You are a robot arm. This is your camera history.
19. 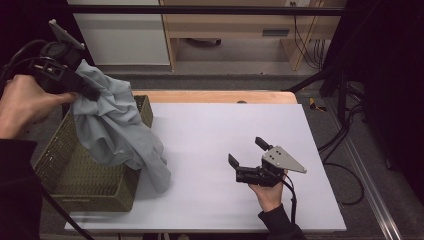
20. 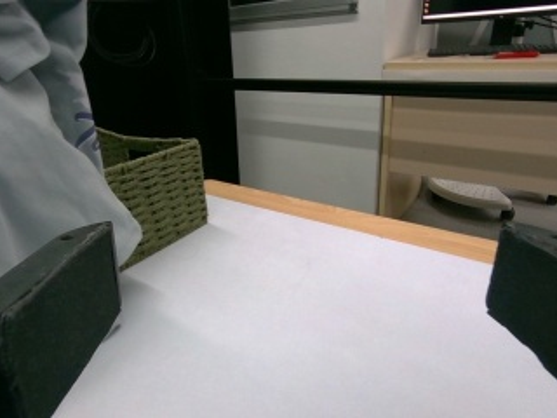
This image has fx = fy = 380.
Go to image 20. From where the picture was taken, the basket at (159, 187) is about 17.8 inches away.
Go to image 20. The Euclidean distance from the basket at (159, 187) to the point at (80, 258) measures 15.5 inches.
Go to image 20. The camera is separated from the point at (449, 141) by 54.8 inches.
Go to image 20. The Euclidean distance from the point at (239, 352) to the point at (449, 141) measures 51.9 inches.
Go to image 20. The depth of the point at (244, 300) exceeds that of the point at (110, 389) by 3.6 inches.
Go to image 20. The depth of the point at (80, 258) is 2.9 inches.
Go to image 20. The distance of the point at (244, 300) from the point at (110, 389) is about 5.4 inches.
